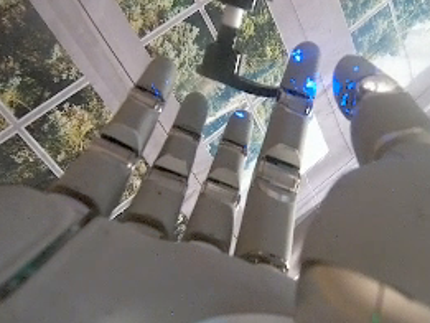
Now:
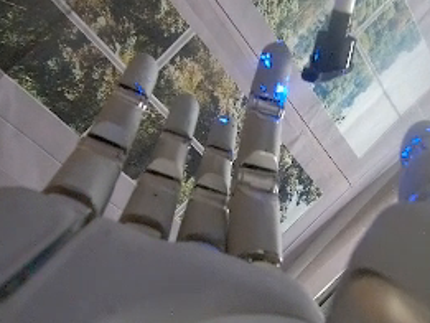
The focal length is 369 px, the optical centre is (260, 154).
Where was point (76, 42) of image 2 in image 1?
out of view
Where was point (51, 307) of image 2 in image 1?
on the gripper
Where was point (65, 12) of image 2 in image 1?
out of view
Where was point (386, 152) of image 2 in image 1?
hidden
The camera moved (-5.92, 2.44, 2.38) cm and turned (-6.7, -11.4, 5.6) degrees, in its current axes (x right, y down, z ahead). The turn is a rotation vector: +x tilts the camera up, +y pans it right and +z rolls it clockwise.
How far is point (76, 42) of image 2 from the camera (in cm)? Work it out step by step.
In image 1: out of view, so can't triangulate
Depth: about 52.1 cm
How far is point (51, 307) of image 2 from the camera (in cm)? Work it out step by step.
In image 1: it moves with the camera, so can't triangulate
Depth: about 5.6 cm
